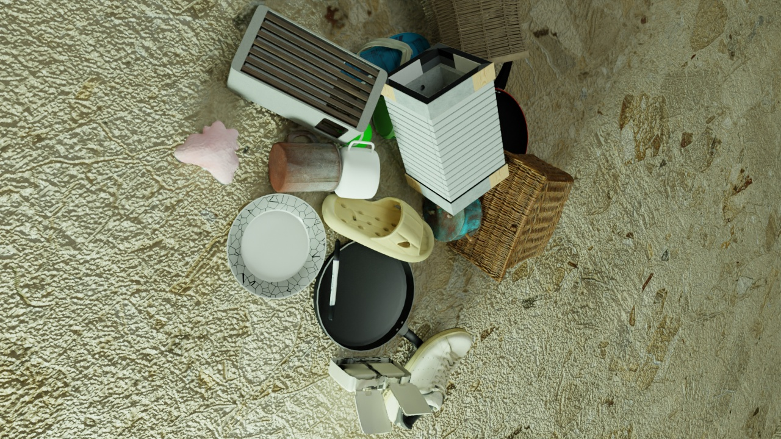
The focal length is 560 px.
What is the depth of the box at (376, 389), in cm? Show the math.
Edge pixels: (345, 358), (389, 432)
Physical span ≈ 16.2 cm
Span in the image = √((389 - 345)² + (432 - 358)²) = 86 px
Distance from the camera = focal length × physical span / span in the image = 560 × 16.2 / 86 = 105.5 cm
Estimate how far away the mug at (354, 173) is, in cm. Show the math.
Edge pixels: (356, 140), (356, 199)
Physical span ≈ 10.7 cm
Span in the image = 199 - 140 = 59 px
Distance from the camera = focal length × physical span / span in the image = 560 × 10.7 / 59 = 101.6 cm
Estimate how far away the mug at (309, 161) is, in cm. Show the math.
Edge pixels: (268, 161), (341, 161)
Physical span ≈ 13.0 cm
Span in the image = 341 - 268 = 73 px
Distance from the camera = focal length × physical span / span in the image = 560 × 13.0 / 73 = 99.7 cm
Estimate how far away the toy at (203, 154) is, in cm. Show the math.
Edge pixels: (175, 148), (233, 179)
Physical span ≈ 10.7 cm
Span in the image = √((233 - 175)² + (179 - 148)²) = 66 px
Distance from the camera = focal length × physical span / span in the image = 560 × 10.7 / 66 = 90.8 cm
